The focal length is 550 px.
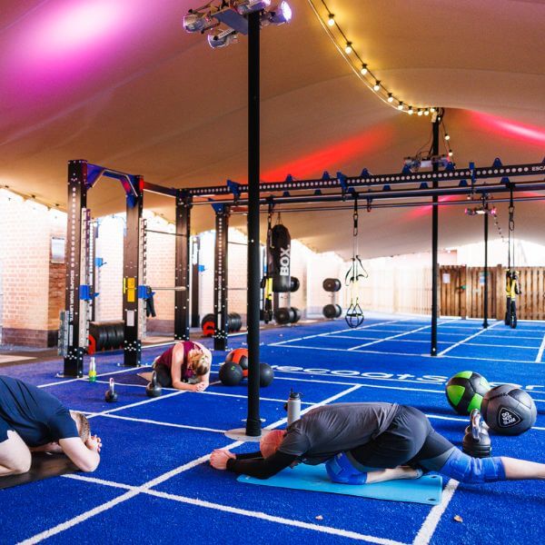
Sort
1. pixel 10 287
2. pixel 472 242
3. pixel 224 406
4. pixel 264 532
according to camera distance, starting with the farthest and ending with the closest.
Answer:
1. pixel 472 242
2. pixel 10 287
3. pixel 224 406
4. pixel 264 532

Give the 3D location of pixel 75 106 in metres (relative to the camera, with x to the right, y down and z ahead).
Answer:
(-2.21, -1.86, 6.18)

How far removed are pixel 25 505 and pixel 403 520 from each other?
2064 millimetres

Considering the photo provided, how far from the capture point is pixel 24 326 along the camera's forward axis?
33.6 ft

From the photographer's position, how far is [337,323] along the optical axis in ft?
57.4

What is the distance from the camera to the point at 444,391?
6.48m

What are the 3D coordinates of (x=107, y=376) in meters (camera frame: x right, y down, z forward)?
(-2.16, 1.36, 7.21)

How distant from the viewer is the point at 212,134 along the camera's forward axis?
7949 mm

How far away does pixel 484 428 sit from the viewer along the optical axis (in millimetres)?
3947

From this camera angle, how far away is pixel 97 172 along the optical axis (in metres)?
7.49

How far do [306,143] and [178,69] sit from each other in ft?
12.2

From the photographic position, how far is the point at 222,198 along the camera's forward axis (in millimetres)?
10703

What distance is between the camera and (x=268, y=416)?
5191mm

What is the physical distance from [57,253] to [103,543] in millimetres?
8387

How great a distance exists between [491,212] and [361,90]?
26.4 ft

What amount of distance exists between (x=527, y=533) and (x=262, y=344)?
28.4 ft

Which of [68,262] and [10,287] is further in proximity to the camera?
[10,287]

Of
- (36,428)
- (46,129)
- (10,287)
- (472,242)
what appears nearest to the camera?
(36,428)

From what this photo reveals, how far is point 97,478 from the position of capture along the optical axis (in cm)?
350

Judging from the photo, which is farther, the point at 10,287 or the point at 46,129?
the point at 10,287

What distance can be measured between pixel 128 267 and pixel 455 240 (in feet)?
53.6

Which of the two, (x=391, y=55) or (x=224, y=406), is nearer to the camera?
(x=224, y=406)

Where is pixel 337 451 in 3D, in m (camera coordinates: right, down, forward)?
(0.36, 1.01, 3.09)
